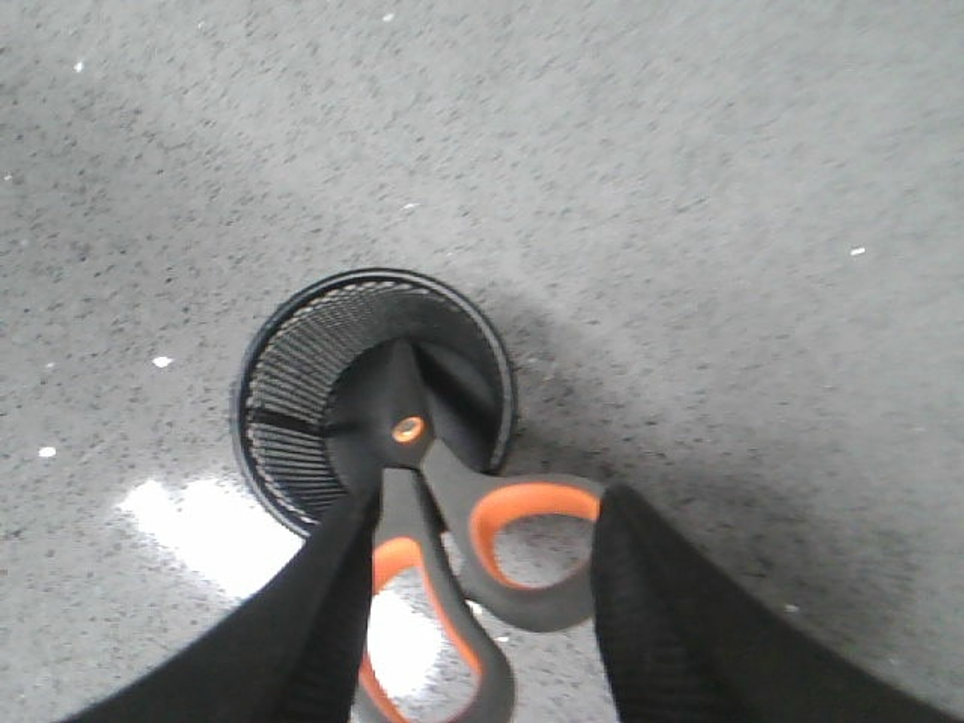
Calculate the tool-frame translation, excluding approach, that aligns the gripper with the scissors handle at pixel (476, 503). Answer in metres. 0.003 m to the left, 0.038 m down
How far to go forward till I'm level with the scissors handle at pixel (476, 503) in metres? 0.071 m
